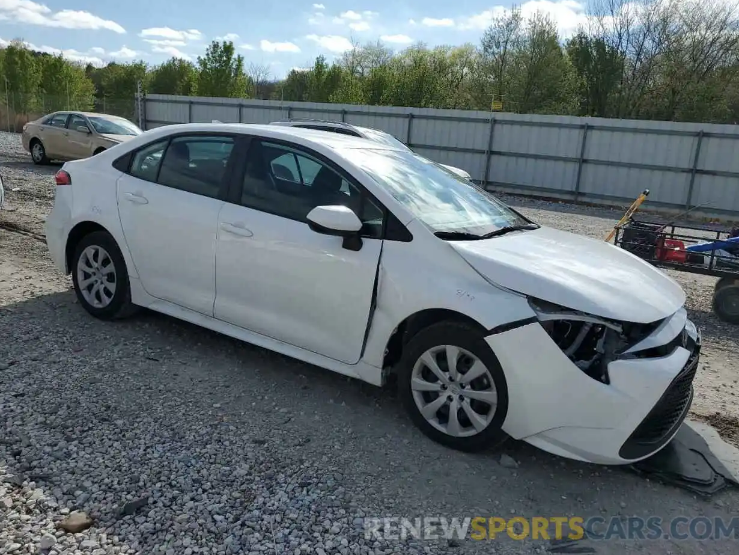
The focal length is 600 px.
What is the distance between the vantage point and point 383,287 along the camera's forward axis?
3447mm

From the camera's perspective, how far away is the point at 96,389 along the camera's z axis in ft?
12.4

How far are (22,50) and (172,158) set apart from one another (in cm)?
4517

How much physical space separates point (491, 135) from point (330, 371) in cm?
1610

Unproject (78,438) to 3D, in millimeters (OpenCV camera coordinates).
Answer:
(-1549, 857, 3224)

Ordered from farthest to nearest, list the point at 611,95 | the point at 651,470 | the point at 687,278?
the point at 611,95 → the point at 687,278 → the point at 651,470

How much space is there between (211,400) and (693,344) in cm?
286

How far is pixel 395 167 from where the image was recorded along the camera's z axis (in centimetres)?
409

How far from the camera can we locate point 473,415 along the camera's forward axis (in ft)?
10.7

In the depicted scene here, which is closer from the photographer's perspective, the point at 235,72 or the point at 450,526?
the point at 450,526

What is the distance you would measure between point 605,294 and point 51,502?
9.26ft

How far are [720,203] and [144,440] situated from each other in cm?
1732

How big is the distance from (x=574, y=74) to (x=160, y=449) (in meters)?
30.2

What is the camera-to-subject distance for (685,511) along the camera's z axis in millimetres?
3008

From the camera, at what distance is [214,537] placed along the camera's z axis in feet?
8.40

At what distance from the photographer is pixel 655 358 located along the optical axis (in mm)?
3002

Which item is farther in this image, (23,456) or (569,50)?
(569,50)

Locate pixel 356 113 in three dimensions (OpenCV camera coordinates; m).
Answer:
(-0.45, -5.76, 21.10)

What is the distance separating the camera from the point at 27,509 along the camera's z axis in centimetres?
267

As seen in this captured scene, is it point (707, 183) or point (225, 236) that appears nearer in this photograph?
point (225, 236)

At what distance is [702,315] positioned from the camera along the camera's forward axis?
6.55m

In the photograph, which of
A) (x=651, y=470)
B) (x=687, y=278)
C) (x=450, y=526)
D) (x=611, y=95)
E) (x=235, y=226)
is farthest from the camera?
(x=611, y=95)

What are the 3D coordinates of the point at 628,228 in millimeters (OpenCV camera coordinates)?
(2986, -569, 6914)
